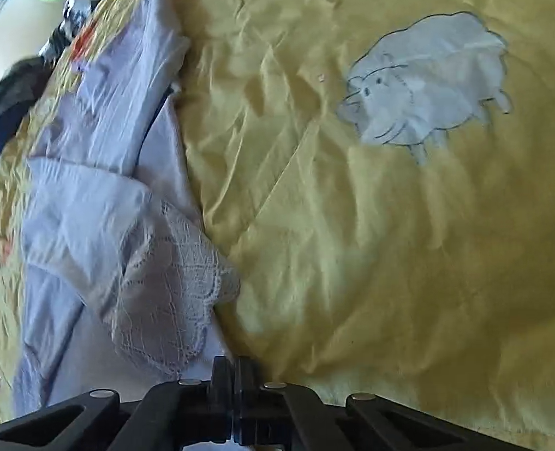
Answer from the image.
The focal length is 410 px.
The spot at column 522, row 246 appears at a camera distance of 9.8 cm.
The distance between the lens and the spot at column 538, row 163 is 10.1 cm.
The distance between the lens and the spot at column 398, row 246 is 12.5 cm.
